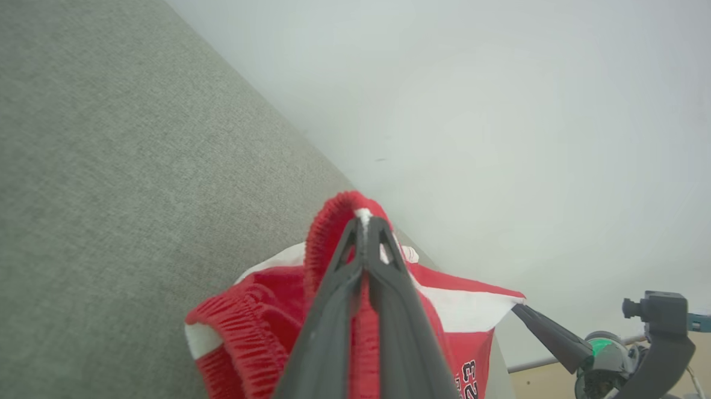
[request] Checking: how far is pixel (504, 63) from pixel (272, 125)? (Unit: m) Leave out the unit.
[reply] 0.354
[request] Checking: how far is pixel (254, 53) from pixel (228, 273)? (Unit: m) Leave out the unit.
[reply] 0.353
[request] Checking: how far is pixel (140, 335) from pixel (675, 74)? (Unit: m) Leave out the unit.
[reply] 0.722
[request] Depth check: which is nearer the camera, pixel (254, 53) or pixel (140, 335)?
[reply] pixel (140, 335)
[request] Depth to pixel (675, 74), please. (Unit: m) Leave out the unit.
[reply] 0.430
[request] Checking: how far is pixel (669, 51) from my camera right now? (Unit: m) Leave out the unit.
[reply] 0.412
